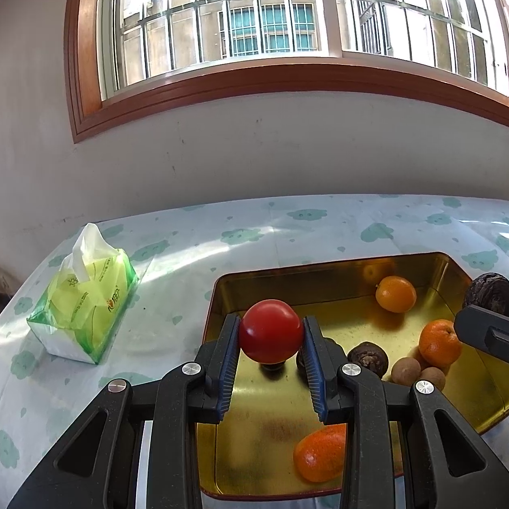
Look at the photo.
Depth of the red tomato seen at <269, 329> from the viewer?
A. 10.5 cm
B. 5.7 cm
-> A. 10.5 cm
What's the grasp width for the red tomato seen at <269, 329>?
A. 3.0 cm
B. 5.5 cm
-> A. 3.0 cm
